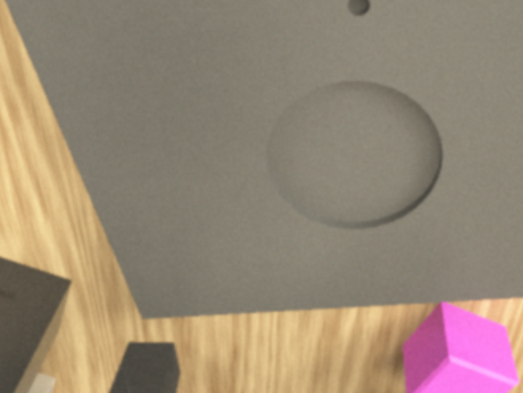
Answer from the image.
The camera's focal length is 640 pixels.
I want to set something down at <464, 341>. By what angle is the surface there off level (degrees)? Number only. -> 90
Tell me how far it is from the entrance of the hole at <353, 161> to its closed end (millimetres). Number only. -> 4
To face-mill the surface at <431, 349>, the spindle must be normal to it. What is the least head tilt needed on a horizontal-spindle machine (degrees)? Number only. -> 0
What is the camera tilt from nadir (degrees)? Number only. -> 37
